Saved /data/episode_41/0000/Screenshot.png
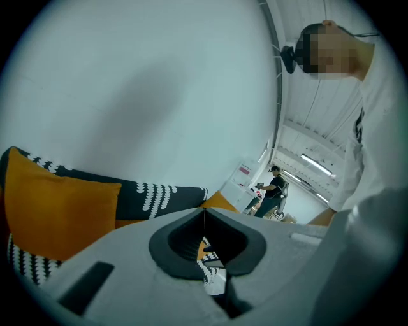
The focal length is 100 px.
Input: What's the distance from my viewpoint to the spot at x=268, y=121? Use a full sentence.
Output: In this image, the depth of the spot at x=268, y=121 is roughly 1663 millimeters.
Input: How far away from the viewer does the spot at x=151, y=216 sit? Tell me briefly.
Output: The depth at the spot at x=151, y=216 is 564 millimeters.
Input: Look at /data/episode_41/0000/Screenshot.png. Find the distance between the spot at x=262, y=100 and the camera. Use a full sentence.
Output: Relative to the camera, the spot at x=262, y=100 sits at a depth of 1107 millimeters.
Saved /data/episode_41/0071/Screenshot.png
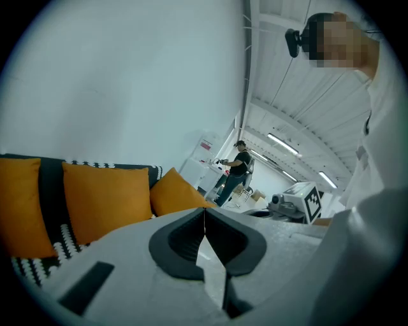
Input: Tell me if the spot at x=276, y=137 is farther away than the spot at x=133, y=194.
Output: Yes.
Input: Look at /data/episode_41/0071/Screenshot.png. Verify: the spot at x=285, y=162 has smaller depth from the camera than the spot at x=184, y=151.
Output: No.
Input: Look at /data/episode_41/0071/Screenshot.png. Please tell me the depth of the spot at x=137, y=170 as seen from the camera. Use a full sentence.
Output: The estimated depth of the spot at x=137, y=170 from the camera is 596 millimeters.
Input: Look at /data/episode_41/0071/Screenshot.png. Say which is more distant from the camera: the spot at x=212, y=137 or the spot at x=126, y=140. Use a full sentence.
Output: Between the spot at x=212, y=137 and the spot at x=126, y=140, the object deeper in the scene is the spot at x=212, y=137.
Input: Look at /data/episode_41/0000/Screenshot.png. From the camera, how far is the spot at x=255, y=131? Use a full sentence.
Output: From the lens, the spot at x=255, y=131 is about 1412 millimeters away.
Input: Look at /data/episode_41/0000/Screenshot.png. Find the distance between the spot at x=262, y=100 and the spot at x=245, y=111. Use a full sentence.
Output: The distance separating the spot at x=262, y=100 and the spot at x=245, y=111 is roughly 530 millimeters.
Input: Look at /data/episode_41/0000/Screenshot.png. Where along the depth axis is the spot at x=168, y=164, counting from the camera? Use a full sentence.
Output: Measured from the camera, the spot at x=168, y=164 is 614 millimeters away.
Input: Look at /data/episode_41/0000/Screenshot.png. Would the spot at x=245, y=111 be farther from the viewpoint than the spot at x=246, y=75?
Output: Yes.
